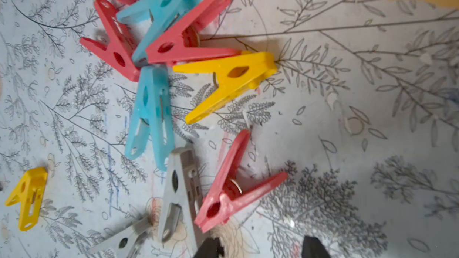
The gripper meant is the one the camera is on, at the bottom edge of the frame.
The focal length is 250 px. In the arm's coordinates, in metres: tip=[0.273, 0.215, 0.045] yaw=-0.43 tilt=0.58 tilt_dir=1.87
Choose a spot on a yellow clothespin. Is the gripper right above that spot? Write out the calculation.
Yellow clothespin: pixel (28, 193)
Spot straight below the gripper: (288, 213)
Offset right in the image ~ -0.216 m
Offset up in the image ~ -0.020 m, ignoring height (the point only appears above the landing spot because of the viewpoint)
Image right, in the arm's axes = (cos(yaw), sin(yaw)) = (cos(-0.43), sin(-0.43)) = (0.909, -0.417)
Image up, in the arm's axes = (-sin(yaw), cos(yaw)) = (0.417, 0.909)
Move = offset right * image right + offset up * image up = -0.216 * (0.909, -0.417) + (-0.020) * (0.417, 0.909) = (-0.205, 0.072) m
New position = tip + move = (0.273, 0.215) + (-0.205, 0.072) = (0.068, 0.287) m
Length of the move = sqrt((-0.205)**2 + 0.072**2) = 0.217 m
Lined up (within 0.02 m)? 0.217 >= 0.02, so no
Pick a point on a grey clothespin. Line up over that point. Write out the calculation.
Grey clothespin: pixel (127, 242)
Spot straight below the gripper: (288, 213)
Offset right in the image ~ -0.110 m
Offset up in the image ~ -0.037 m
Image right, in the arm's axes = (cos(yaw), sin(yaw)) = (cos(-0.43), sin(-0.43)) = (0.909, -0.417)
Image up, in the arm's axes = (-sin(yaw), cos(yaw)) = (0.417, 0.909)
Move = offset right * image right + offset up * image up = -0.110 * (0.909, -0.417) + (-0.037) * (0.417, 0.909) = (-0.115, 0.012) m
New position = tip + move = (0.273, 0.215) + (-0.115, 0.012) = (0.158, 0.227) m
Length of the move = sqrt((-0.115)**2 + 0.012**2) = 0.116 m
Already lined up (within 0.02 m)? 0.116 >= 0.02, so no
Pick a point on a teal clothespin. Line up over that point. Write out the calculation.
Teal clothespin: pixel (151, 117)
Spot straight below the gripper: (288, 213)
Offset right in the image ~ -0.078 m
Offset up in the image ~ 0.043 m
Image right, in the arm's axes = (cos(yaw), sin(yaw)) = (cos(-0.43), sin(-0.43)) = (0.909, -0.417)
Image up, in the arm's axes = (-sin(yaw), cos(yaw)) = (0.417, 0.909)
Move = offset right * image right + offset up * image up = -0.078 * (0.909, -0.417) + 0.043 * (0.417, 0.909) = (-0.053, 0.072) m
New position = tip + move = (0.273, 0.215) + (-0.053, 0.072) = (0.220, 0.287) m
Length of the move = sqrt((-0.053)**2 + 0.072**2) = 0.089 m
Already lined up (within 0.02 m)? 0.089 >= 0.02, so no
